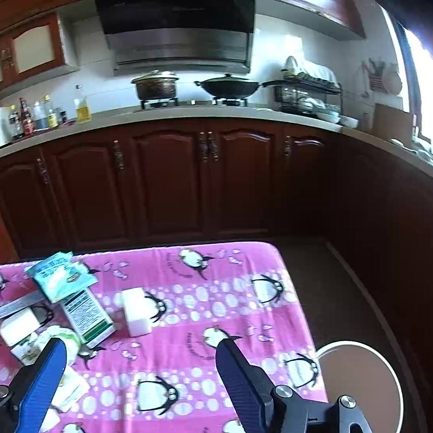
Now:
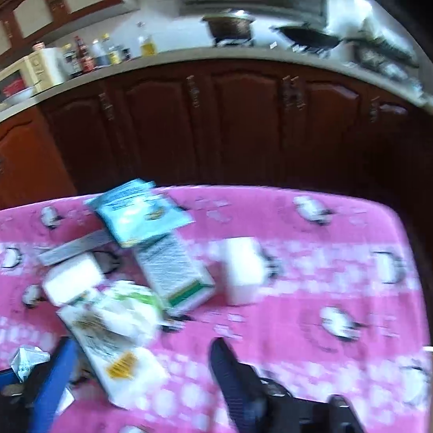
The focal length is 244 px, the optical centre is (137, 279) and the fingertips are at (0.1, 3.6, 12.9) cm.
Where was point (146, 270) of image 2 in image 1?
[69, 317]
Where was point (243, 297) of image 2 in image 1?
[138, 329]
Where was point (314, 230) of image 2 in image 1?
[197, 273]
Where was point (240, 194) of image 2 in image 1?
[138, 255]
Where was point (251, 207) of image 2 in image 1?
[146, 264]
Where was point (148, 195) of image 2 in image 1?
[68, 264]
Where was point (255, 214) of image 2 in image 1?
[149, 269]
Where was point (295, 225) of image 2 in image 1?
[180, 272]
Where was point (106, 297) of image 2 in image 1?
[43, 337]
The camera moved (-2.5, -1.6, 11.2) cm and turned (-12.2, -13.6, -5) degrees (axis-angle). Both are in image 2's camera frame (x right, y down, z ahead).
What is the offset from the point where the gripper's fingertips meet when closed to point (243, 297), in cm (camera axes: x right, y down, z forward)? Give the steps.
Match in image 1: (138, 329)
Lens distortion: too large to triangulate
Depth ≈ 22.3 cm
Right of the camera ≈ 10.5 cm
Down from the camera ≈ 1.7 cm
Offset = (right, down, depth) − fingertips = (10.5, 1.7, 22.3) − (0.1, 3.6, 12.9) = (10.4, -1.9, 9.4) cm
Between the fingers? no
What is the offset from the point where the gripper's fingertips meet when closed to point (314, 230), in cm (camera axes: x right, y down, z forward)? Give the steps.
Match in image 1: (197, 273)
Lens distortion: too large to triangulate
Depth ≈ 22.8 cm
Right of the camera ≈ 21.0 cm
Down from the camera ≈ -5.9 cm
Offset = (right, down, depth) − fingertips = (21.0, -5.9, 22.8) − (0.1, 3.6, 12.9) = (20.9, -9.5, 9.9) cm
Between the fingers? no
